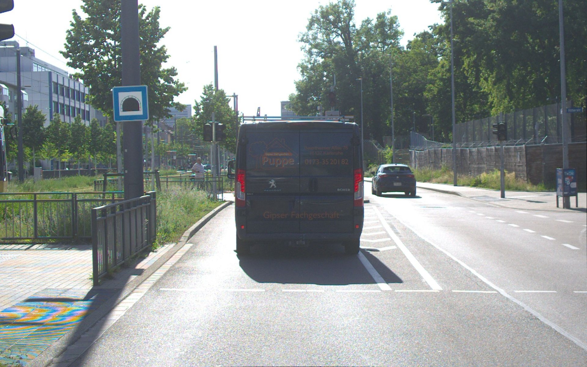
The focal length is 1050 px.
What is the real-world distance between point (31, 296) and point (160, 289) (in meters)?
1.61

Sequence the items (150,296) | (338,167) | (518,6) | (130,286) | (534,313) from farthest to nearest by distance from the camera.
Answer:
(518,6), (338,167), (130,286), (150,296), (534,313)

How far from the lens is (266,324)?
33.2 ft

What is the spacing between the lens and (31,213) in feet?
77.4

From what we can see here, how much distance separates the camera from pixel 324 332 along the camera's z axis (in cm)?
959

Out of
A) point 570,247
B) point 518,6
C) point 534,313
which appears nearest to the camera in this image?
point 534,313

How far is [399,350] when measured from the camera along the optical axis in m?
8.77

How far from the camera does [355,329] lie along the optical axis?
9879 mm

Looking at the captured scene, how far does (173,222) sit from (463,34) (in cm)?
5140

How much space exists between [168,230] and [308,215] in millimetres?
5300

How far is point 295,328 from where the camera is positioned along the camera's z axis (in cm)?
986

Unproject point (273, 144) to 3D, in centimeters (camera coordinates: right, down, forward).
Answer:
(-27, -53, 1576)

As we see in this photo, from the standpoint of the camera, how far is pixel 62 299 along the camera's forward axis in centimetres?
1167

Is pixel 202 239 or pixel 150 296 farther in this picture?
pixel 202 239

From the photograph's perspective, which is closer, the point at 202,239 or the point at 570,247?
the point at 570,247

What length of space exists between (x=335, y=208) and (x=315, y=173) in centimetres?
61

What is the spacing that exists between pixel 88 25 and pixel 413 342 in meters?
20.4

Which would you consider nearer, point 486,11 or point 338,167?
point 338,167

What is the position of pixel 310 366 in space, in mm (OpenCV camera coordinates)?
(145, 1425, 8072)

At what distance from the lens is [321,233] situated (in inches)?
624

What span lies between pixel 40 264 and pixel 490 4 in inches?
2320

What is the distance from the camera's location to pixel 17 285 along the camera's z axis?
42.6 feet

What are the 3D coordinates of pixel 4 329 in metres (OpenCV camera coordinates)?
(-2.61, 1.35, 9.51)
